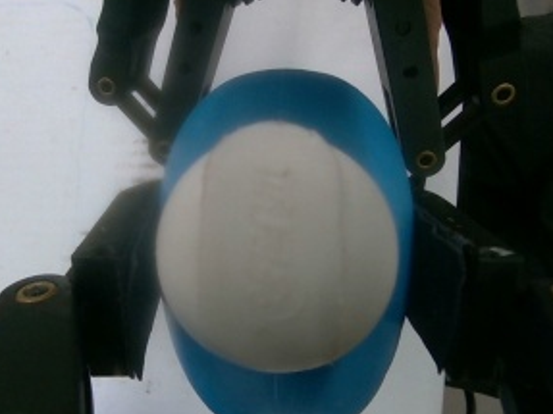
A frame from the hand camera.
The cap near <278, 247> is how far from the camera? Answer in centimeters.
7.0
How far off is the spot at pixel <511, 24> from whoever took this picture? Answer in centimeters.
9.5
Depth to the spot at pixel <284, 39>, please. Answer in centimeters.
33.3
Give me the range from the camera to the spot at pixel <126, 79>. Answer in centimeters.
10.5
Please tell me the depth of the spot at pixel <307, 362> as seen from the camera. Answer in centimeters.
7.4
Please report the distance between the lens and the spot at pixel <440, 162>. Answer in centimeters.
11.3
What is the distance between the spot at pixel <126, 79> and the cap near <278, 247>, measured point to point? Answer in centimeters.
6.6
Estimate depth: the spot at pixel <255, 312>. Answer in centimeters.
7.2
